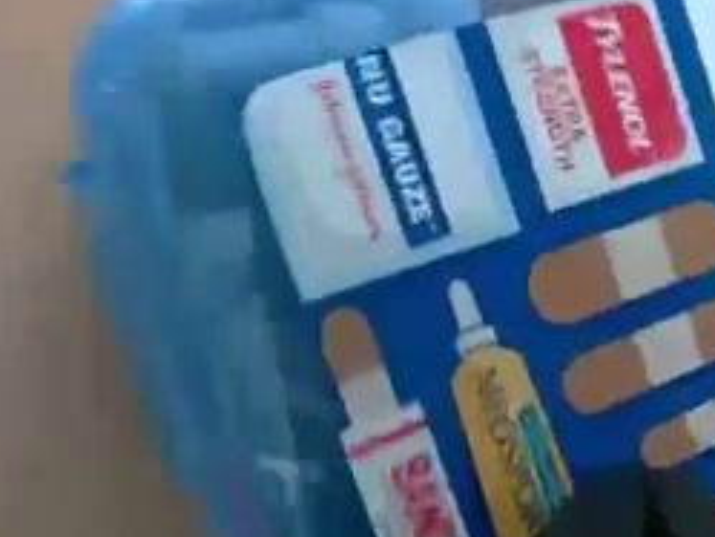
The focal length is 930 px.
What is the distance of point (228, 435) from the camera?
0.095 meters

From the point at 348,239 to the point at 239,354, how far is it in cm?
1.6

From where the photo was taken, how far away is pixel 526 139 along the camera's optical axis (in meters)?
0.102

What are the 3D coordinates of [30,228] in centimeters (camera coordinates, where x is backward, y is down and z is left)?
(-13.3, -0.5, 4.1)

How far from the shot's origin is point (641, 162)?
0.104 meters

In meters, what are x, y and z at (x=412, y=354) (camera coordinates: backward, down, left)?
(-0.097, 0.009, -0.006)

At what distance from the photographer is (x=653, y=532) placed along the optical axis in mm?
84

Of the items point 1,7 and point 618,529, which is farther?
point 1,7

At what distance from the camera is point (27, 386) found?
131 millimetres

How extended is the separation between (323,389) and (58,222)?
5.4cm

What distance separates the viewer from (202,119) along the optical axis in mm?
97

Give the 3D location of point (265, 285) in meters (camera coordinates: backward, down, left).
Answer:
(-0.096, 0.002, 0.008)

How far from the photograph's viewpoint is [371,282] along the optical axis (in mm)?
97

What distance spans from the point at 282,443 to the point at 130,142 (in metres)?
0.032

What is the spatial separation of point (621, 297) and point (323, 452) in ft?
0.120

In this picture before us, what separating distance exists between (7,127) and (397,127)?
5.9cm

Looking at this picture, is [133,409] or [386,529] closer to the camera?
[386,529]

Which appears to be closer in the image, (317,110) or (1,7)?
(317,110)

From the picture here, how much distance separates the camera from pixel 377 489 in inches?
3.74

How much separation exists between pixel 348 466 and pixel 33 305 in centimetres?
5.6

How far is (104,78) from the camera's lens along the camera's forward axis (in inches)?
3.90
